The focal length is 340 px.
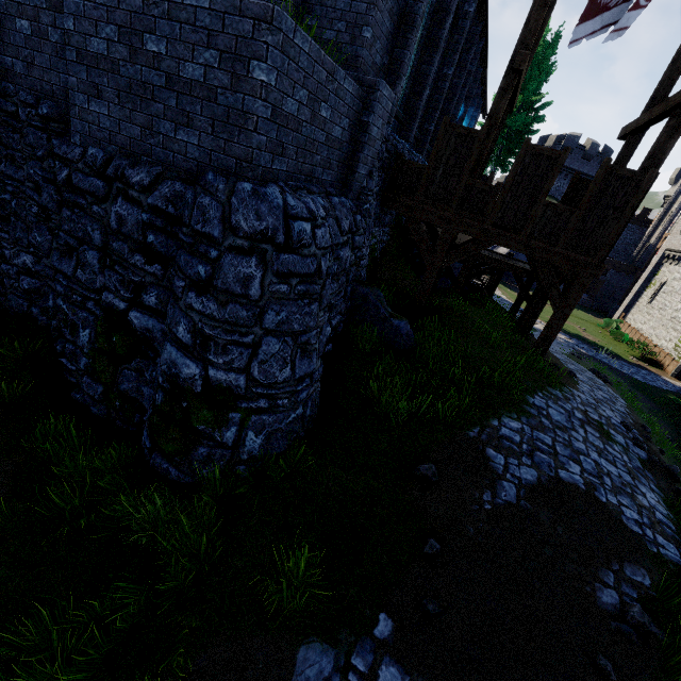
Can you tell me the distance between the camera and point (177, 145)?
16.1 ft

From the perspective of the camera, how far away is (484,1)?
45.2ft

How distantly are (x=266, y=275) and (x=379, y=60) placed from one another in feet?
24.7

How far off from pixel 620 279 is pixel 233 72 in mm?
50795

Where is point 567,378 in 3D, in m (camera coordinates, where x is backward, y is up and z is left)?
(-9.75, -1.08, -6.51)

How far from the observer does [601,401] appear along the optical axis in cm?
912

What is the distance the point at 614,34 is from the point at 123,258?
1336 cm

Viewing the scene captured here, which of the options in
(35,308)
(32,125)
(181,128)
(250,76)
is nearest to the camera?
(250,76)

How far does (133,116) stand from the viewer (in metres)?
5.04

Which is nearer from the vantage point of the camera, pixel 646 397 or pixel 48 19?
pixel 48 19

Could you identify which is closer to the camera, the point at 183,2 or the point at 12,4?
the point at 183,2

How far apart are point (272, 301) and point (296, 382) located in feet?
4.37

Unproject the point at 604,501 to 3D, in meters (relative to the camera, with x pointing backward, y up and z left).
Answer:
(-5.66, -2.68, -4.39)

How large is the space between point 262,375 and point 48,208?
501 cm

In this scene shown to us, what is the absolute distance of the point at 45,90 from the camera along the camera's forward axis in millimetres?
5629

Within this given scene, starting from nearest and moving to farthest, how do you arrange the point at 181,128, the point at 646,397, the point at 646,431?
the point at 181,128, the point at 646,431, the point at 646,397

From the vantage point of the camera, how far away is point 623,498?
587 centimetres

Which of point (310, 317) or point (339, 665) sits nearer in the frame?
point (339, 665)

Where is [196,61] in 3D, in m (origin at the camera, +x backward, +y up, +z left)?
(-4.41, 3.62, 1.87)

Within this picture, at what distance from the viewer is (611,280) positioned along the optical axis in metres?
41.2

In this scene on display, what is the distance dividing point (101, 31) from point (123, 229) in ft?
8.72

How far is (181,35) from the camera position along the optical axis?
4.38m

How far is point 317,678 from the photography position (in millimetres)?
3584
